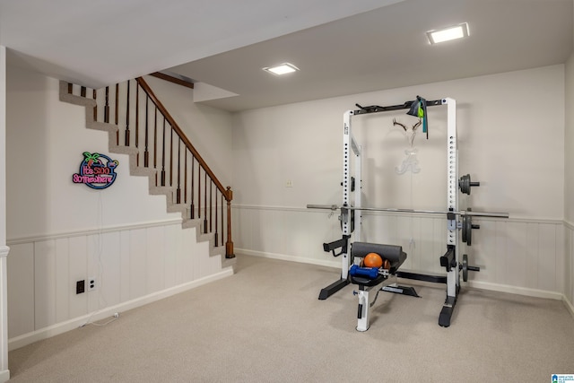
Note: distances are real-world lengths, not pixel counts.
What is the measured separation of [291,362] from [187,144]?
9.14ft

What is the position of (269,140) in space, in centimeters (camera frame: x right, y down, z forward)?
(-29, -84, 568)

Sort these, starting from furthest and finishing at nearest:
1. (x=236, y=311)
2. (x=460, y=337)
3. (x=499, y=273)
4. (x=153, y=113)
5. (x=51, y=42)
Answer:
(x=153, y=113), (x=499, y=273), (x=236, y=311), (x=460, y=337), (x=51, y=42)

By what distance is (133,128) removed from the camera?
4.51 meters

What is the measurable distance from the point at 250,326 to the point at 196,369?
74 centimetres

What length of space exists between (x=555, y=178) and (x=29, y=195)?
16.6ft

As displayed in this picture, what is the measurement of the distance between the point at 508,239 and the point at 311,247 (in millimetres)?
2579

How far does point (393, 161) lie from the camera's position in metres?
4.57

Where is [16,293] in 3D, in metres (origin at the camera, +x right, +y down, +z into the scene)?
(-2.12, 0.80, 2.69)

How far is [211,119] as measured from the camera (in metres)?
5.63

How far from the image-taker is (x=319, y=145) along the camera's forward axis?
519 cm

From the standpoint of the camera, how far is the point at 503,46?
10.3 feet

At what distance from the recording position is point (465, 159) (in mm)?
4102

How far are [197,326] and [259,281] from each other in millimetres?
1402

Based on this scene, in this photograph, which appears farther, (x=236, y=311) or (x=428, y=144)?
(x=428, y=144)

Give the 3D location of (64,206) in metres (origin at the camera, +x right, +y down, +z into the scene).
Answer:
(-1.94, 0.13, 2.98)

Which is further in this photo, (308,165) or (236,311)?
(308,165)

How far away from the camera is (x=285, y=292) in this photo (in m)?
3.93

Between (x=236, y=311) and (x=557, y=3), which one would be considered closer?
(x=557, y=3)

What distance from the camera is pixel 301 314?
10.8 feet

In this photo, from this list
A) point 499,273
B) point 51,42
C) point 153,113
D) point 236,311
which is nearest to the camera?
point 51,42

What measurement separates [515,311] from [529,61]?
253cm

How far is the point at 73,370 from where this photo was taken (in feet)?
7.66
